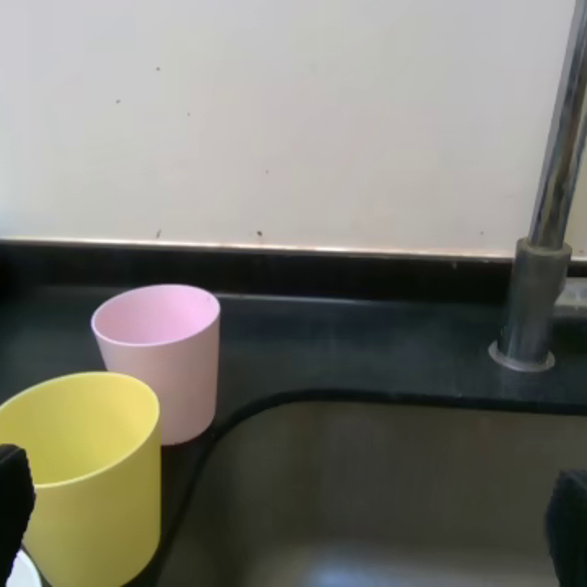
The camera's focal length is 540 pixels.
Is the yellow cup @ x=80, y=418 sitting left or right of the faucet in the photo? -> left
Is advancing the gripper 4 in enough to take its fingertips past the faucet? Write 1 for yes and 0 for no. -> 0
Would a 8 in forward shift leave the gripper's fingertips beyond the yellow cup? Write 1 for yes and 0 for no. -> 1
